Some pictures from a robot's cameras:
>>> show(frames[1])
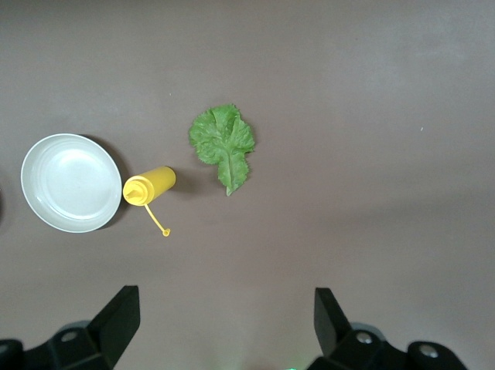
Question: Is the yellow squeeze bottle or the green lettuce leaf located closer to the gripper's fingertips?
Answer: The yellow squeeze bottle

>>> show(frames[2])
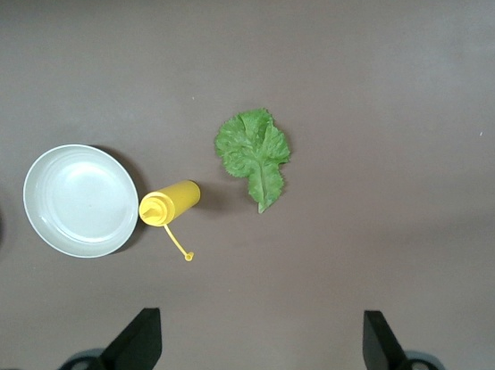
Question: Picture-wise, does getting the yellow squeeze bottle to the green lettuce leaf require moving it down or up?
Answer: Up

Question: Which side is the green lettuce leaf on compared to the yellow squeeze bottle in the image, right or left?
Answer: Right

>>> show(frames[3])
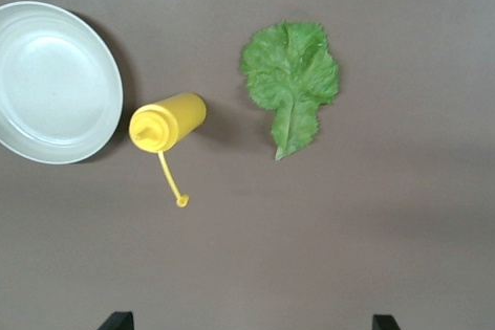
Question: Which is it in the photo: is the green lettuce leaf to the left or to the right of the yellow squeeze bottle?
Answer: Right

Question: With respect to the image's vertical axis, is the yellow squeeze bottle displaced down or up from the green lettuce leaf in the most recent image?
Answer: Down

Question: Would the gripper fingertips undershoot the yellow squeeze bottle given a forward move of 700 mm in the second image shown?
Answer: No

